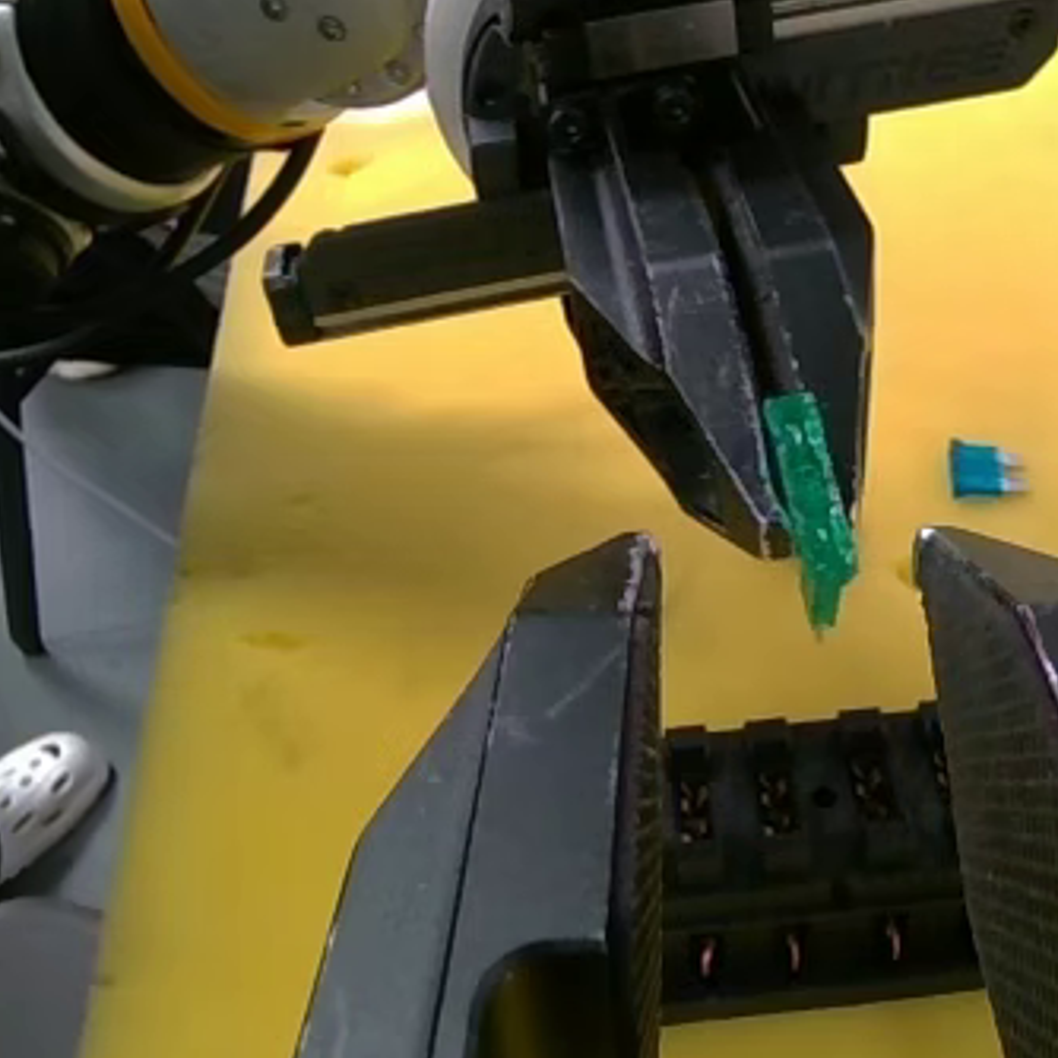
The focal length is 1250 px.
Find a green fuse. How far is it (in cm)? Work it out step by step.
Location: (825, 543)
Edge pixels: (789, 397), (839, 610)
Apparent span = sqrt((839 - 789)^2 + (610 - 397)^2) = 219 px
True span: about 1.9 cm
Depth = focal length * true span / apparent span = 1250 * 1.9 / 219 = 10.8 cm
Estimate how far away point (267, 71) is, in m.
0.26
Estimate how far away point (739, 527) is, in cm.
10.8
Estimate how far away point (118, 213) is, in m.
0.30
